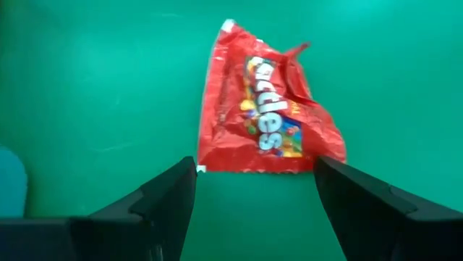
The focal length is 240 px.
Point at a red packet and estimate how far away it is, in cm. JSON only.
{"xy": [268, 129], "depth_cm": 11.5}
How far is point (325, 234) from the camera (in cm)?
10.7
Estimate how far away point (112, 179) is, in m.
0.12
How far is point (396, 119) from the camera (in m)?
0.13
